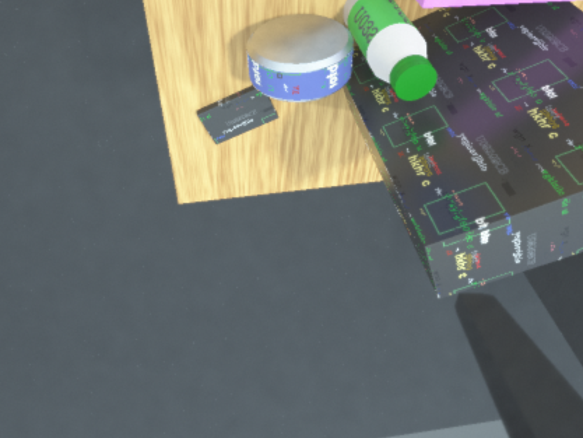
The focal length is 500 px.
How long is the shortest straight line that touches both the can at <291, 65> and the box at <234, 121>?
about 1 inch
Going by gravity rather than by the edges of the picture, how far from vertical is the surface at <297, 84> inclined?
about 75°
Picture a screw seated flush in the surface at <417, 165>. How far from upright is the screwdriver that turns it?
about 90°
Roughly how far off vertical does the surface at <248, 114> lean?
about 90°
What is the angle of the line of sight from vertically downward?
about 50°
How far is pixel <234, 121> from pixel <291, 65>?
about 5 inches
